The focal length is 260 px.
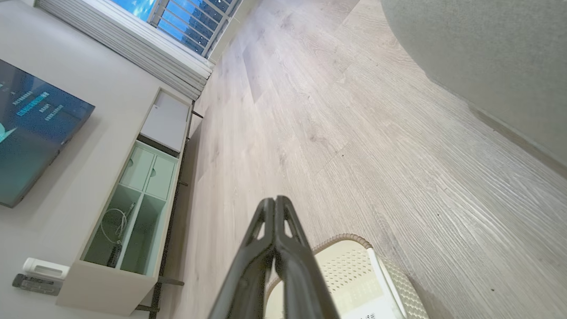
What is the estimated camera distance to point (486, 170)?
48.8cm

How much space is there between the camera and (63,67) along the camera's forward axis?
2490 millimetres

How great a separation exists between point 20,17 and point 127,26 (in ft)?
3.497

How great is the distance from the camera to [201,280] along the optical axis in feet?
4.023

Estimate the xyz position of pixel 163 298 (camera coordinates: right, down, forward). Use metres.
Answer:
(-0.717, 0.837, 1.527)

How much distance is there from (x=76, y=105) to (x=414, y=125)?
2530mm

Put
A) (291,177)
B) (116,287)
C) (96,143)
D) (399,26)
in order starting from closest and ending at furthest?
(399,26) → (291,177) → (116,287) → (96,143)

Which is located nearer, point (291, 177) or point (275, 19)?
point (291, 177)

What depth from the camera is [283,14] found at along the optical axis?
2.082 meters

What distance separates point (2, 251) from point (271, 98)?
1.578 metres

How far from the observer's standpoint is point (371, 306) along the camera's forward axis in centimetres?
53.0

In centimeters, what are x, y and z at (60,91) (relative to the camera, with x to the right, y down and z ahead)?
(-185.3, -56.6, 208.3)

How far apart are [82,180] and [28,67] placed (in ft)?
4.514

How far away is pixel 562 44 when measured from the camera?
0.177 meters

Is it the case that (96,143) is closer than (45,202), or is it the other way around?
(45,202)

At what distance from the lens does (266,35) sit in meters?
2.235

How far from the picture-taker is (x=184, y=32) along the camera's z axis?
377.6cm

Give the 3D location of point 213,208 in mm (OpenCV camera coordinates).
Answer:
(-398, 284, 1487)

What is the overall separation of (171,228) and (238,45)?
2.163 m

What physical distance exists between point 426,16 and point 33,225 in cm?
195.3

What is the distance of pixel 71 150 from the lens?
1.873 meters

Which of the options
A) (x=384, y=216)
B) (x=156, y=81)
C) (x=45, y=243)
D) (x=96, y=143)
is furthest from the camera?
(x=156, y=81)

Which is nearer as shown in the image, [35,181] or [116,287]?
[116,287]
